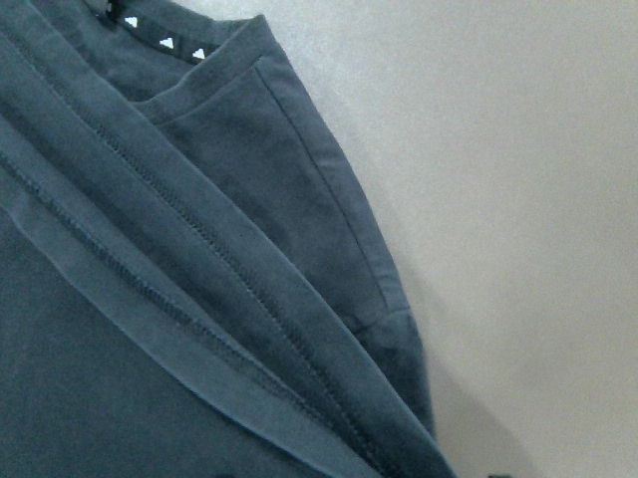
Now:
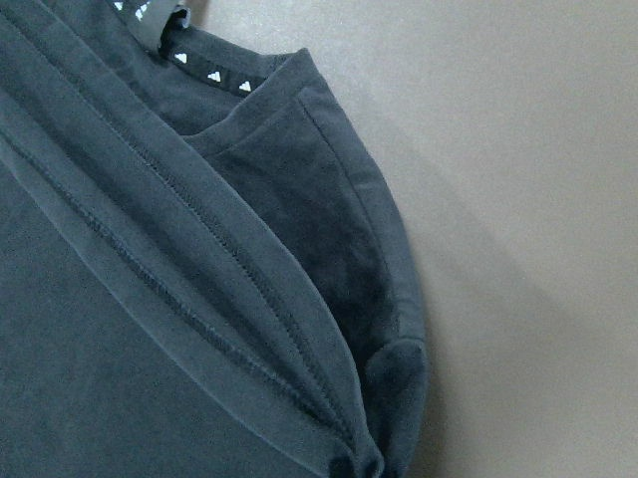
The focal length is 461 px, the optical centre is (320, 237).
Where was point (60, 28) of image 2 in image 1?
out of view
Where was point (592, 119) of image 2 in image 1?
[557, 115]
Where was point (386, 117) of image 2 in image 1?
[349, 102]
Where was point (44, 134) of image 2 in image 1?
out of view
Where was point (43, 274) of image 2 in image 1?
out of view
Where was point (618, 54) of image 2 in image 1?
[584, 53]
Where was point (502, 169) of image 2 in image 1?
[465, 162]
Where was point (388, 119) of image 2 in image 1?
[351, 104]
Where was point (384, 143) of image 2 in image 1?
[345, 129]
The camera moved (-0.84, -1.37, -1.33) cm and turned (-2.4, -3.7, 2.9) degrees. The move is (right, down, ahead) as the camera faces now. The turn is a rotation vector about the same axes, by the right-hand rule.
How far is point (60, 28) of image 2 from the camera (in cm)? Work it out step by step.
Same point in image 1: out of view, so can't triangulate
Depth by eye ≈ 24.2 cm
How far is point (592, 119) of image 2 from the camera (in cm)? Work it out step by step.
Same point in image 1: (557, 115)
Lens distortion: small
Corrected for the turn = (557, 115) rotated by (2.4, 3.7, -2.9) degrees = (592, 76)
Disparity in y = 76 - 119 = -43 px
Pixels from centre = 76 - 237 = -161 px
Depth = (focal length × move down - pixels from centre × move ahead) / disparity = (461 × (-1.37) - (-161) × (-1.33)) / (-43) = (-631.57 - 214.13) / (-43) = -845.7 / (-43) = 19.7 cm
